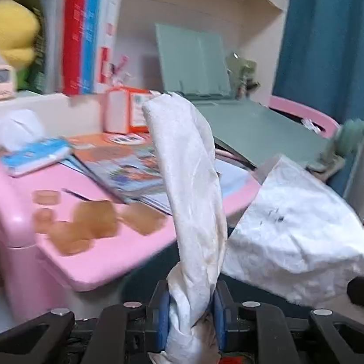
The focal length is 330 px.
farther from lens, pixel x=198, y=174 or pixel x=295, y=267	pixel x=295, y=267
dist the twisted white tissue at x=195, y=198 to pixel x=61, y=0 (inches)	22.2
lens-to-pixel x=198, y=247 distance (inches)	4.7
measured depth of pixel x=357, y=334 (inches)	2.8
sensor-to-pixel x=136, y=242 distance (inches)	13.7
